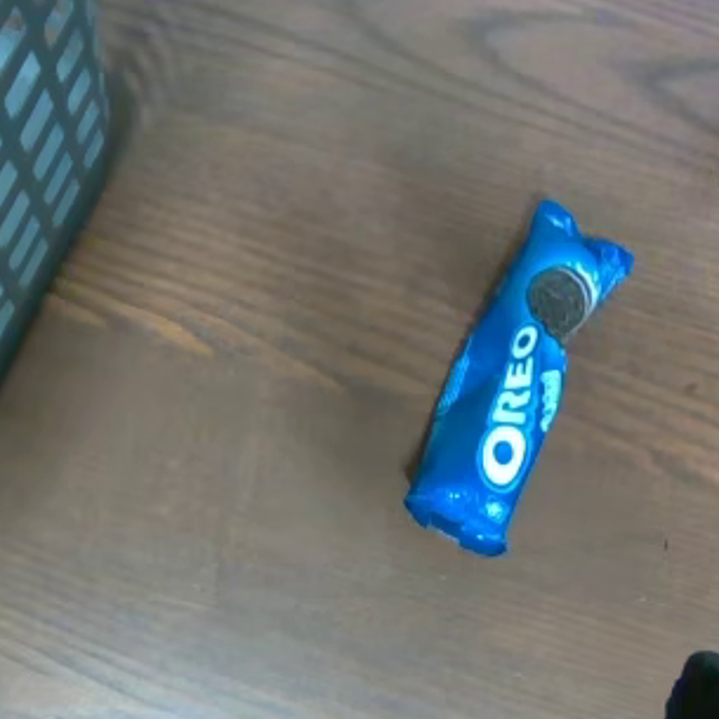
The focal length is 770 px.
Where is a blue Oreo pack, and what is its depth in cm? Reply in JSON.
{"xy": [500, 397], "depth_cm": 38.6}
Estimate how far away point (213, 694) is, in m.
0.38
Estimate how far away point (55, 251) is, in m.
0.41
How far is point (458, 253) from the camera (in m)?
0.44
